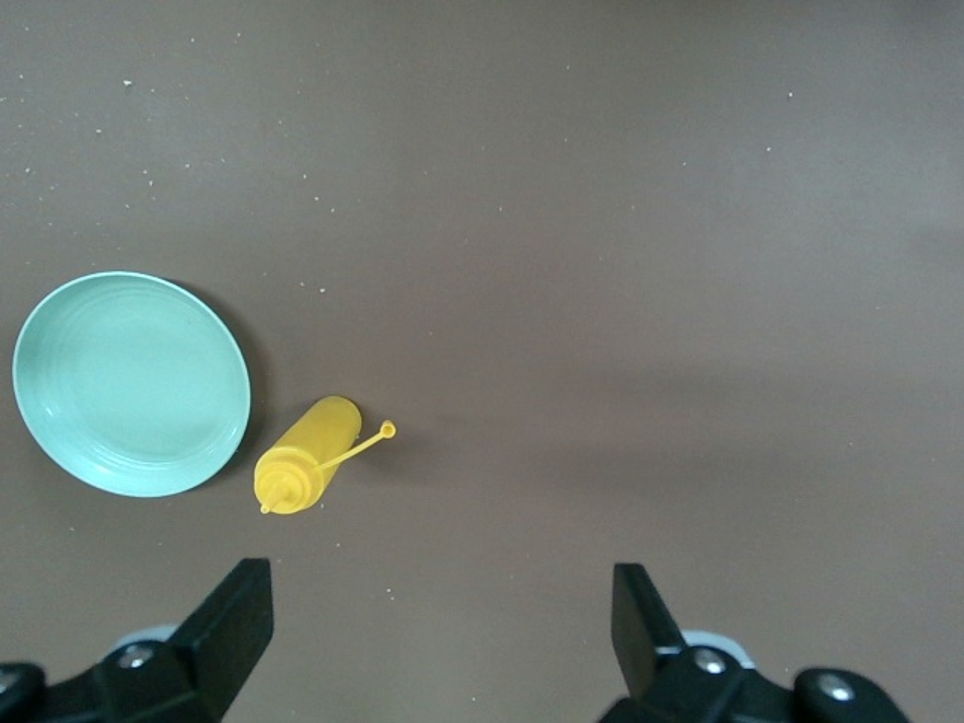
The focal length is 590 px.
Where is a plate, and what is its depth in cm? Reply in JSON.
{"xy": [131, 387], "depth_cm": 51.4}
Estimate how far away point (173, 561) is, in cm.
55.5
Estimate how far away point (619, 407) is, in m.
0.523
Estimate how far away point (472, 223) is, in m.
0.488
